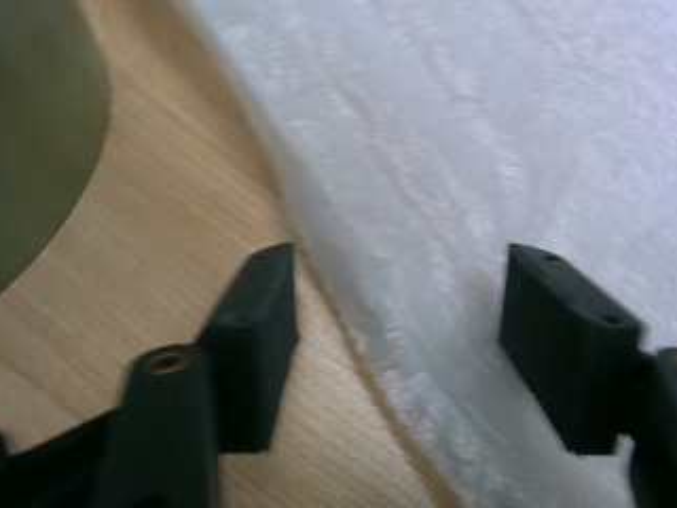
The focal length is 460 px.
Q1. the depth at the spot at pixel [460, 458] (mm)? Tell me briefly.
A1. The spot at pixel [460, 458] has a depth from the camera of 95mm.

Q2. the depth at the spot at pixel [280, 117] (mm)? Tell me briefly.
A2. The spot at pixel [280, 117] has a depth from the camera of 139mm.

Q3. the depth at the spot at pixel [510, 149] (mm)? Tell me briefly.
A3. The spot at pixel [510, 149] has a depth from the camera of 133mm.

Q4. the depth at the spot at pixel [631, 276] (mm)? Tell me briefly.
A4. The spot at pixel [631, 276] has a depth from the camera of 114mm.

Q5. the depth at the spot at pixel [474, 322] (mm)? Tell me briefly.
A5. The spot at pixel [474, 322] has a depth from the camera of 109mm.

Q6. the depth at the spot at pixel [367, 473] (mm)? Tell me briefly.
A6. The spot at pixel [367, 473] has a depth from the camera of 95mm.

